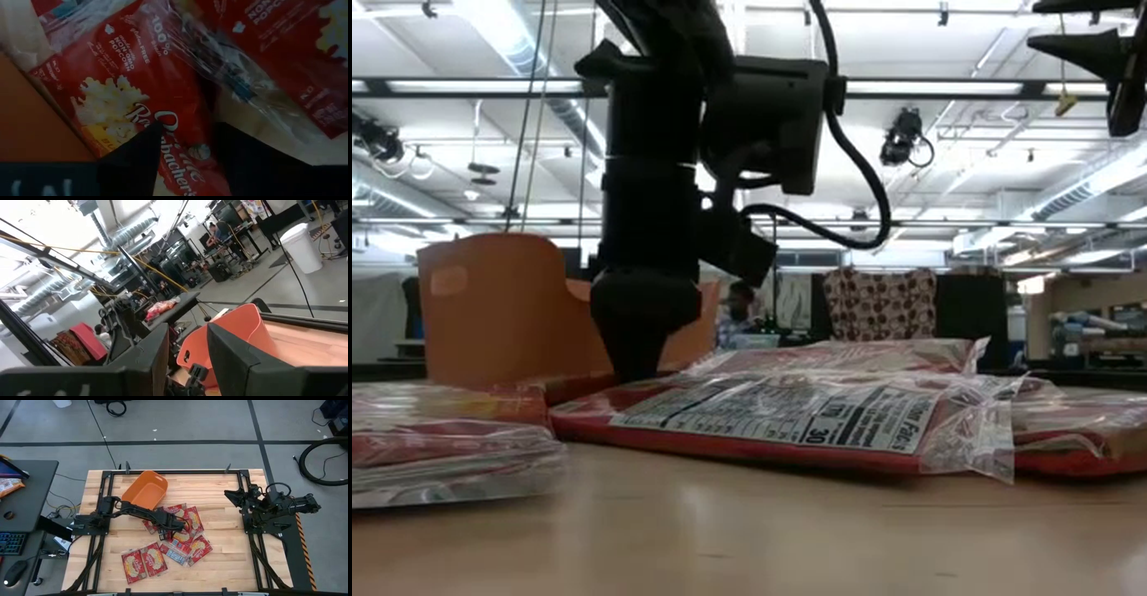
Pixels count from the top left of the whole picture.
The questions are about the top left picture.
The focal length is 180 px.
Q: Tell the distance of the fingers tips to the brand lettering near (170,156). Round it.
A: 2 centimeters
